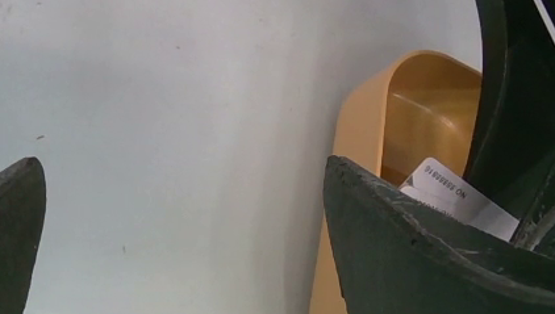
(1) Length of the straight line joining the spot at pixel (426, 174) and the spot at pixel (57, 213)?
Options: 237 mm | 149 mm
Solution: 149 mm
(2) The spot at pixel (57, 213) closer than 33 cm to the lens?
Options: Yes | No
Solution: Yes
